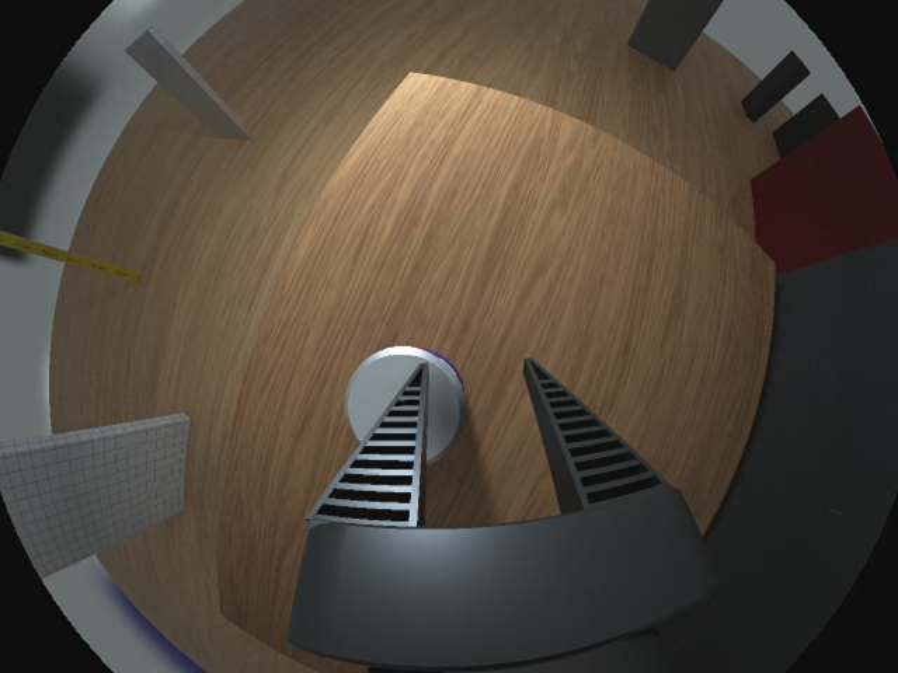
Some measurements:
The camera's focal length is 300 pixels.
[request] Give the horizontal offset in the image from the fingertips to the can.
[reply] 4.6 centimetres left
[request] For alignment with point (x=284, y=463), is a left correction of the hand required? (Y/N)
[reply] Y
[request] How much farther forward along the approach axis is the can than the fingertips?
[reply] 2.2 centimetres
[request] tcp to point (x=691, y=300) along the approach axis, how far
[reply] 13.9 centimetres
